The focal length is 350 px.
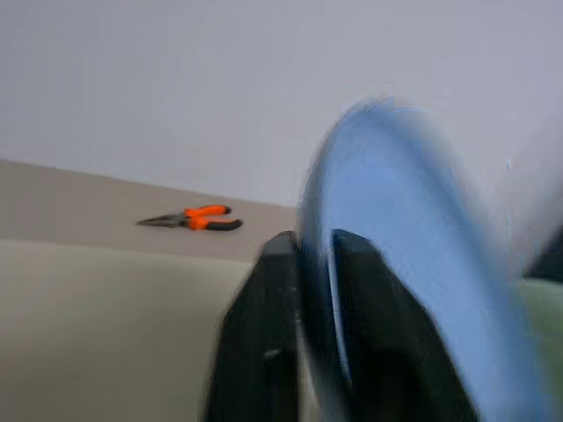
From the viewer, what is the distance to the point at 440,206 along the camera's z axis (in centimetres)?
19.7

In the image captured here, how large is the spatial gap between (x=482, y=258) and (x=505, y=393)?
0.072 meters

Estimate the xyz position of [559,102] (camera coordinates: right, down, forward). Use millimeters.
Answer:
(640, -254, 789)

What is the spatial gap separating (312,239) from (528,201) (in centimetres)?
105.8

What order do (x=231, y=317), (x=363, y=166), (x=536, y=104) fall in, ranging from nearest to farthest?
(x=231, y=317), (x=363, y=166), (x=536, y=104)

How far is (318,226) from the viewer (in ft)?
0.281

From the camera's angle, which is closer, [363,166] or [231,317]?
[231,317]

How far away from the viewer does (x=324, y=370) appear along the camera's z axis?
0.072 metres

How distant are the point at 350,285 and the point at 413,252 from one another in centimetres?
12.1

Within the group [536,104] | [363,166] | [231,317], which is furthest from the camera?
[536,104]

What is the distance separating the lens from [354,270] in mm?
74

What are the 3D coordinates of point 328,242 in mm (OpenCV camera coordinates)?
(12, 7, 85)

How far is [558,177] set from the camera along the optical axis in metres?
0.905

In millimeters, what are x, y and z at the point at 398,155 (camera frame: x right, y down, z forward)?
(60, -29, 178)

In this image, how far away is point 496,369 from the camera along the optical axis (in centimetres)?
18.1

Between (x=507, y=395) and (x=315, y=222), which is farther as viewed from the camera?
(x=507, y=395)

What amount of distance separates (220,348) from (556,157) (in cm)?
108.6

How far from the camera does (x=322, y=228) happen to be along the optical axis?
3.37 inches

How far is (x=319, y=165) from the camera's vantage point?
105 mm

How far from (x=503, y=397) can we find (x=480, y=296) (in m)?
0.052

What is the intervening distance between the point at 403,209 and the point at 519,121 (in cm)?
80.8

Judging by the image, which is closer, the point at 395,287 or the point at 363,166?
the point at 395,287

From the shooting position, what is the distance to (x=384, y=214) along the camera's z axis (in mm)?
169
